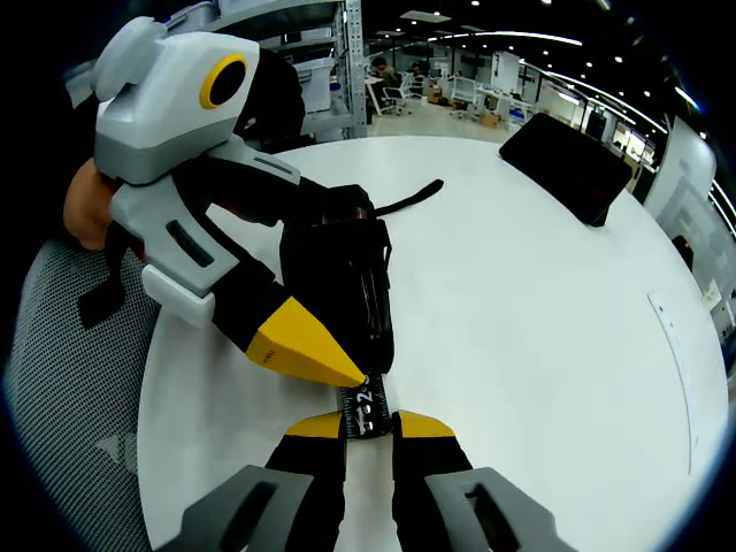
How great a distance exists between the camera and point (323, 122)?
0.840 metres

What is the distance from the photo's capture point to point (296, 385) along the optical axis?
0.142m

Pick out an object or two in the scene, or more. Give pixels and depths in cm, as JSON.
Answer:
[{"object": "blade", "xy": [365, 409], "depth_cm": 10.6}, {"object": "case", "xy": [339, 288], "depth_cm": 12.2}]

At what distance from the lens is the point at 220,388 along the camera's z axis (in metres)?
0.138

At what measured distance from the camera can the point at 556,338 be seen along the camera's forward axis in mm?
145

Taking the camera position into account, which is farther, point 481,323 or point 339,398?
point 481,323

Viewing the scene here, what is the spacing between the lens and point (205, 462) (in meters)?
0.104

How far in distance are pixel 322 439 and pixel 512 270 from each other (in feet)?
0.623

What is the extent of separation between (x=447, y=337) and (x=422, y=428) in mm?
80

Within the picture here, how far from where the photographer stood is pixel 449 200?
9.79 inches

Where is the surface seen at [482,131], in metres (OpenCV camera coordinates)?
(1.525, -2.149, 2.525)

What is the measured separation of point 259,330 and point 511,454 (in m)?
0.154

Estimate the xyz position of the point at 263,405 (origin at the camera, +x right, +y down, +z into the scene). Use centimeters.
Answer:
(-6.7, 7.3, 13.3)

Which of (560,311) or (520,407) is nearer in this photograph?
(520,407)

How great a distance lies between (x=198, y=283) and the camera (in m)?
0.078

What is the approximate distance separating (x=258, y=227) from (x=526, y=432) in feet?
1.022

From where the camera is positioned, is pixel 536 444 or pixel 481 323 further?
pixel 481 323

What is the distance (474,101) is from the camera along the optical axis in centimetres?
276.9
